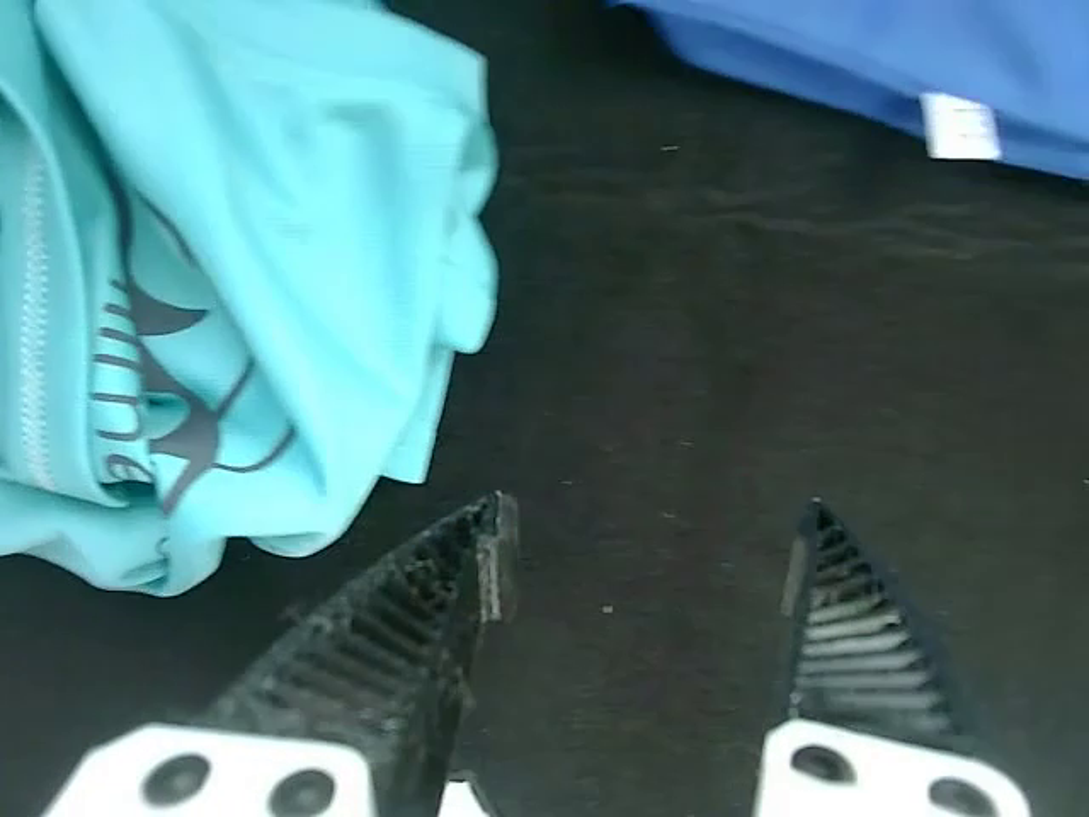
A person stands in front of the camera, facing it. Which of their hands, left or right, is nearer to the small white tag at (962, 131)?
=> left
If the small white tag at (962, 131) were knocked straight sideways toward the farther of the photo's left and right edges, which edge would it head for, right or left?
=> left
